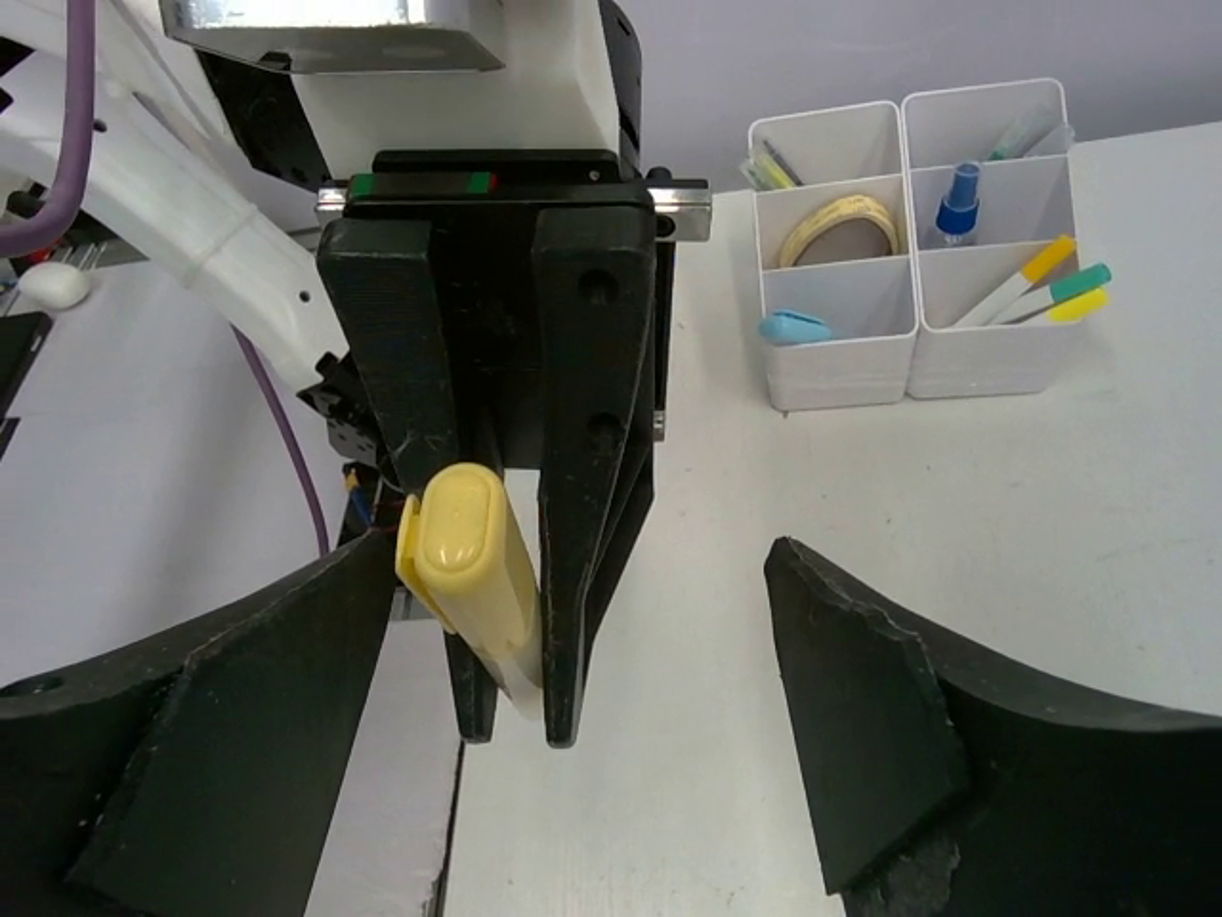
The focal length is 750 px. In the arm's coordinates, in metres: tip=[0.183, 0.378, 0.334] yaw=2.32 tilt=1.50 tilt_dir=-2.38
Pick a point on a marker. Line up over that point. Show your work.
Marker: pixel (464, 564)
Where the gripper would land: (704, 830)
Error right in the image ≈ -0.012 m
Error up in the image ≈ -0.017 m, ignoring height (the point only appears above the landing spot because of the viewpoint)
Image right, in the arm's axes = (cos(yaw), sin(yaw)) = (cos(2.32), sin(2.32)) = (-0.681, 0.732)
Image up, in the arm's axes = (-sin(yaw), cos(yaw)) = (-0.732, -0.681)
Move = error right · image right + error up · image up = -0.012 · (-0.681, 0.732) + (-0.017) · (-0.732, -0.681) = (0.021, 0.003) m
Target = tip + move = (0.183, 0.378) + (0.021, 0.003) = (0.204, 0.381) m
Length of the move = √(0.021² + 0.003²) = 0.021 m
Lined up before moving (within 0.02 m)? 0.021 ≥ 0.02, so no
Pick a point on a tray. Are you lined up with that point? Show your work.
Tray: pixel (841, 373)
Where the gripper would land: (704, 830)
Error right in the image ≈ 0.110 m
Error up in the image ≈ 0.262 m
Image right, in the arm's axes = (cos(yaw), sin(yaw)) = (cos(2.32), sin(2.32)) = (-0.681, 0.732)
Image up, in the arm's axes = (-sin(yaw), cos(yaw)) = (-0.732, -0.681)
Move = error right · image right + error up · image up = 0.110 · (-0.681, 0.732) + 0.262 · (-0.732, -0.681) = (-0.267, -0.098) m
Target = tip + move = (0.183, 0.378) + (-0.267, -0.098) = (-0.084, 0.280) m
Length of the move = √((-0.267)² + (-0.098)²) = 0.284 m
Lined up (within 0.02 m)? 0.284 ≥ 0.02, so no
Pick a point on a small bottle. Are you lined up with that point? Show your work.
Small bottle: pixel (955, 201)
Where the gripper would land: (704, 830)
Error right in the image ≈ 0.182 m
Error up in the image ≈ 0.317 m
Image right, in the arm's axes = (cos(yaw), sin(yaw)) = (cos(2.32), sin(2.32)) = (-0.681, 0.732)
Image up, in the arm's axes = (-sin(yaw), cos(yaw)) = (-0.732, -0.681)
Move = error right · image right + error up · image up = 0.182 · (-0.681, 0.732) + 0.317 · (-0.732, -0.681) = (-0.356, -0.083) m
Target = tip + move = (0.183, 0.378) + (-0.356, -0.083) = (-0.173, 0.295) m
Length of the move = √((-0.356)² + (-0.083)²) = 0.366 m
Lined up (within 0.02 m)? 0.366 ≥ 0.02, so no
